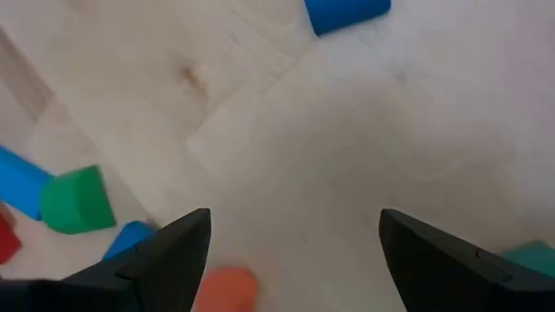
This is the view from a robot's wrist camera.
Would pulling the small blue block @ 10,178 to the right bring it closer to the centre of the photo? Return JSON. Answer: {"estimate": "yes"}
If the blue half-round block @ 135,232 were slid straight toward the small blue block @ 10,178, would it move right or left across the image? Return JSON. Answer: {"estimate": "left"}
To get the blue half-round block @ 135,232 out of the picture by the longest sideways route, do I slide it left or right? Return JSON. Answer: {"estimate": "right"}
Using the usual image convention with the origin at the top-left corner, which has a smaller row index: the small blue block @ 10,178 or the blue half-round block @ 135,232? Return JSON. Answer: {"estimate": "the small blue block"}
